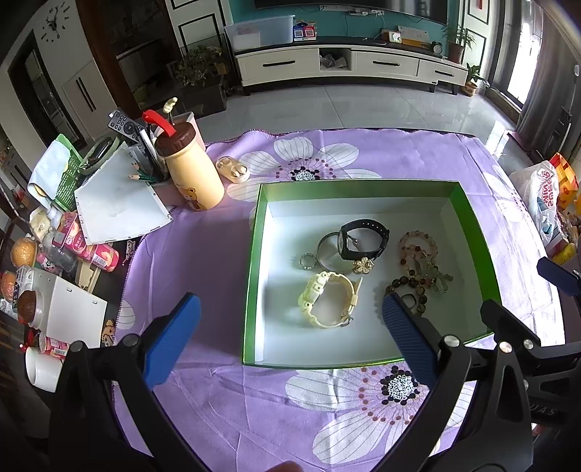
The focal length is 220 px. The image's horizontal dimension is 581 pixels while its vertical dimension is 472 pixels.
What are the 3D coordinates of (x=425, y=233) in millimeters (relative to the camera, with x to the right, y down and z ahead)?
(194, 5, 279)

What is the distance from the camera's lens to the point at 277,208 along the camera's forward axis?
30.7cm

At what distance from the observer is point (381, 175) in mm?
354

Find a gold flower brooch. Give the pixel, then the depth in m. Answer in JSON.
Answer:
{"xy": [363, 265], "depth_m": 0.257}

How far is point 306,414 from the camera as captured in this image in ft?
0.609

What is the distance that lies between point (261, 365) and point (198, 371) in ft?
0.401

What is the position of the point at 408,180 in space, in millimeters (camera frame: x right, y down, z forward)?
(149, -63, 249)

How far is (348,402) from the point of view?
7.40 inches

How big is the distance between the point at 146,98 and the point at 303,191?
3131 millimetres

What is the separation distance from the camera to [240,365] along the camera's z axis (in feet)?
0.730

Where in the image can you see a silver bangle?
(328, 250)

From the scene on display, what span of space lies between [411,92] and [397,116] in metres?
0.560

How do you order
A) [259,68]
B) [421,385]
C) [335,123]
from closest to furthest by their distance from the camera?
1. [421,385]
2. [335,123]
3. [259,68]

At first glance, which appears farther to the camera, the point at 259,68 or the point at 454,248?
the point at 259,68

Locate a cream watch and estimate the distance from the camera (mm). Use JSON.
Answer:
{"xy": [328, 303], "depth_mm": 251}

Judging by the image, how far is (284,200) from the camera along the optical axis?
0.967 feet

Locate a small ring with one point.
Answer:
(307, 261)

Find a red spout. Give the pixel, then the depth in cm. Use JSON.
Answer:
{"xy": [159, 122], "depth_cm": 24.1}

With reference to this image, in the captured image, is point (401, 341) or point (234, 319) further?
point (234, 319)

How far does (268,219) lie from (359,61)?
168.0 centimetres

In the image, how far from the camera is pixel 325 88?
1.476m

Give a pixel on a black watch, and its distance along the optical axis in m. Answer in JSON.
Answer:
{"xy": [363, 239], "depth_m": 0.292}

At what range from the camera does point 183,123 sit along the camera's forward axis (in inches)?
10.45
